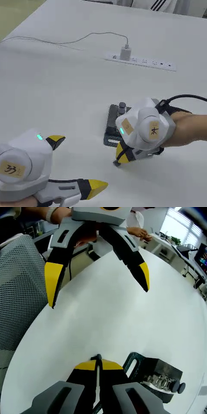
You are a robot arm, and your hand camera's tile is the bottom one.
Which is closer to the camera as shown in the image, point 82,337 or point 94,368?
point 94,368

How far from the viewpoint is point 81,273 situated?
0.204 m

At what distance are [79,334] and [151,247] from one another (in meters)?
2.753

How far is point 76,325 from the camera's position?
0.474 feet

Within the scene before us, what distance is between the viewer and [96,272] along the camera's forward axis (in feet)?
0.694

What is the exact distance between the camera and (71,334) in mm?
136

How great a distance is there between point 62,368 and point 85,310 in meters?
0.105

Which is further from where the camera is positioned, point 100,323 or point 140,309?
point 140,309

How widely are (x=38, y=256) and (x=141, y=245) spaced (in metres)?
3.510

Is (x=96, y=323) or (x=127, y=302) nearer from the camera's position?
(x=96, y=323)

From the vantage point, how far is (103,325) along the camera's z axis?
15.1 centimetres

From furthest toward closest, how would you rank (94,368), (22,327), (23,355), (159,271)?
(159,271)
(22,327)
(23,355)
(94,368)

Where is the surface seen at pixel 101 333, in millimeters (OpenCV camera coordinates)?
(-4, 36, 144)

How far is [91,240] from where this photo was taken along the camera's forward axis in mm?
122

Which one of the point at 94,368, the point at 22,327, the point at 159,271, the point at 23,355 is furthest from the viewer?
the point at 159,271

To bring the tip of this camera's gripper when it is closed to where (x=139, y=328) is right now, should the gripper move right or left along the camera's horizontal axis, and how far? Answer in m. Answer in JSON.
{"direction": "right", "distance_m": 0.072}

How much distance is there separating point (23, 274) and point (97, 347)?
19.2 centimetres

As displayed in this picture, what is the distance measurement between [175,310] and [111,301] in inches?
7.40

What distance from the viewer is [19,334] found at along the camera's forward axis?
133 millimetres

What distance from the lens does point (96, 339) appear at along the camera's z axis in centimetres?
13.8

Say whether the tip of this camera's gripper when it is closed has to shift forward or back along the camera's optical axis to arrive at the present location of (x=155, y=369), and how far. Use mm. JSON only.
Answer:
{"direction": "back", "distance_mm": 35}

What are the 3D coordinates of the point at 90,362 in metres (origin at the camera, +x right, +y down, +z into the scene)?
(-0.015, 0.061, 0.094)

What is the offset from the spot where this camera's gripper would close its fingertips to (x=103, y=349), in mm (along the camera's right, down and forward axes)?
(6, -9, 11)

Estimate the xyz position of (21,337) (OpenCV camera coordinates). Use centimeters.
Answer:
(-18.5, 5.7, 13.8)

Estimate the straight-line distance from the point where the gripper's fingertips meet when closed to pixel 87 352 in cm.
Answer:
2.0

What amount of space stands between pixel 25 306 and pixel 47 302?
0.053m

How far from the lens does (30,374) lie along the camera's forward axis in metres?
0.088
